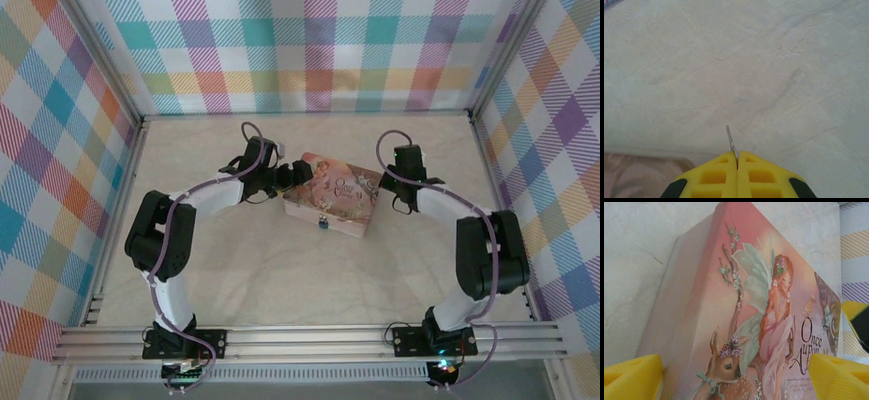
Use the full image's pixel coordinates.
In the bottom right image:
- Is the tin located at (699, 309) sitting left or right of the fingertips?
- left
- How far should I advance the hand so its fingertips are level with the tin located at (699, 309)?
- 0.7 centimetres
